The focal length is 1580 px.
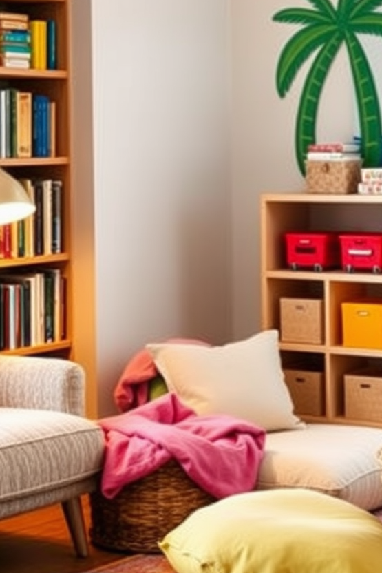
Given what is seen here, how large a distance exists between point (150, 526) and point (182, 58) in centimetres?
232

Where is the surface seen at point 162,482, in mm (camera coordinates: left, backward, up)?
(88, -4910, -609)

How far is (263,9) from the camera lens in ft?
21.9

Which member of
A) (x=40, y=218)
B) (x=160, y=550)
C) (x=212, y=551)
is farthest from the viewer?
(x=40, y=218)

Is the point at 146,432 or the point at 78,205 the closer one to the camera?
the point at 146,432

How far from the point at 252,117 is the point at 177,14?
595 millimetres

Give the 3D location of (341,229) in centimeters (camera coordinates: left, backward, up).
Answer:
(-63, -660, 24)

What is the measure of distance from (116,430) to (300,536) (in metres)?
1.07

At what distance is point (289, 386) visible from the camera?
639 centimetres

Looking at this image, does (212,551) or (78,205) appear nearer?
(212,551)

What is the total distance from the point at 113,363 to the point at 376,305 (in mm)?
1044

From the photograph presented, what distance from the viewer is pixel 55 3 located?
6062 millimetres

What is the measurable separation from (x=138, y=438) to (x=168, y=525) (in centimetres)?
29

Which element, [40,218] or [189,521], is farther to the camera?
[40,218]

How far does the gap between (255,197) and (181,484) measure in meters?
2.13

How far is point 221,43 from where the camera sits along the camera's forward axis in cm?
675

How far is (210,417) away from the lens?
526cm

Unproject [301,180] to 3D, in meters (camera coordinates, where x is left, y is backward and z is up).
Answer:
(-0.46, -6.64, 0.45)

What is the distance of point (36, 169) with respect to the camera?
6202mm

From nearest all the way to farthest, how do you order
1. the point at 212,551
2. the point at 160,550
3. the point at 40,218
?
the point at 212,551, the point at 160,550, the point at 40,218

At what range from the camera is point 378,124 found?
6396 millimetres

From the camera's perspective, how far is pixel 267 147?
6.73 m

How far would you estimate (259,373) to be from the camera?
5.63 m
